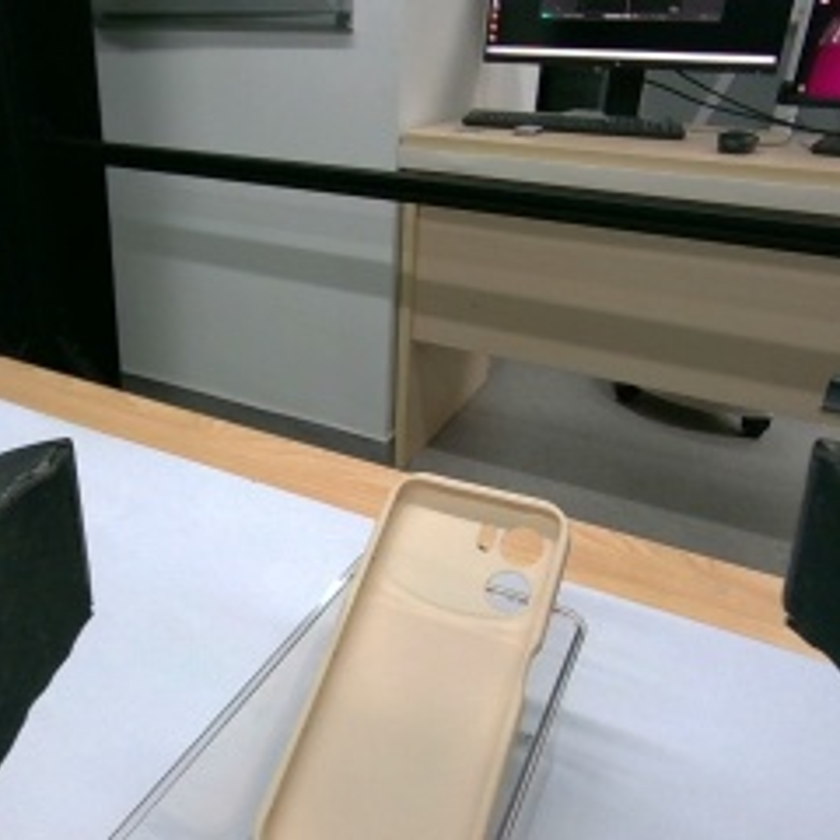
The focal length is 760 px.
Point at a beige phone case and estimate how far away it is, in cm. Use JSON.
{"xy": [397, 761], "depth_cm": 28.3}
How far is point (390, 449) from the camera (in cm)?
176.4
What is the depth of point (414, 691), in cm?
29.7
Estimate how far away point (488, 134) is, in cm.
143.8
